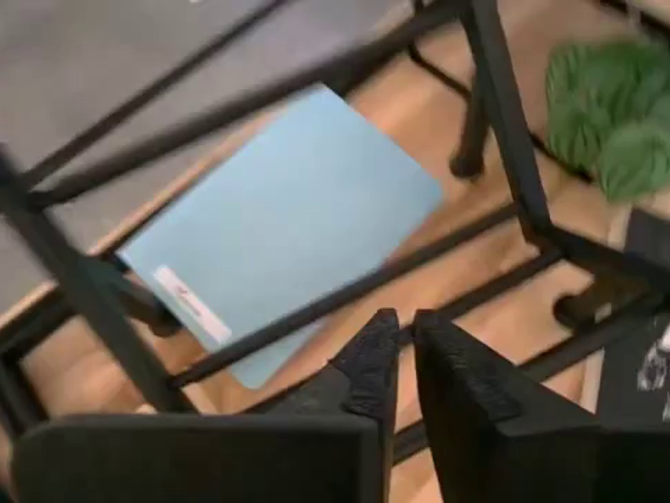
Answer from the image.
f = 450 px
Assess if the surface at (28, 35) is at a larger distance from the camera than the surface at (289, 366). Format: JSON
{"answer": true}
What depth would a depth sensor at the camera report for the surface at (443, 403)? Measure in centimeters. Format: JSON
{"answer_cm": 7.5}
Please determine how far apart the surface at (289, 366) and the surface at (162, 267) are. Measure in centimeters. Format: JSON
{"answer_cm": 13.3}
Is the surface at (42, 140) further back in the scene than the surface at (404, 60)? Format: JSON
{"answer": true}
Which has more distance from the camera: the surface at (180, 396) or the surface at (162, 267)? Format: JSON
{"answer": "surface at (162, 267)"}
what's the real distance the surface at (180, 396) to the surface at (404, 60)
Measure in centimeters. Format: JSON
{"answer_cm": 35.0}
